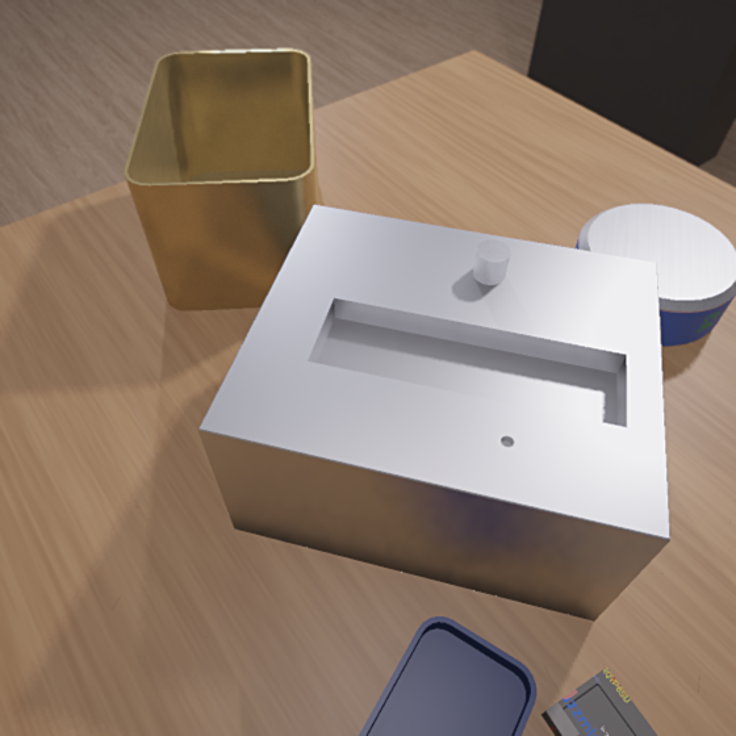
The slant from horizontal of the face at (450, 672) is 0 deg.
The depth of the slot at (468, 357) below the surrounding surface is 1.1 centimeters.
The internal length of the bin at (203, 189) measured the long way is 13.0 centimeters.
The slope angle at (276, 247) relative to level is 90 deg.
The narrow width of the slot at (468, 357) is 3.4 centimeters.
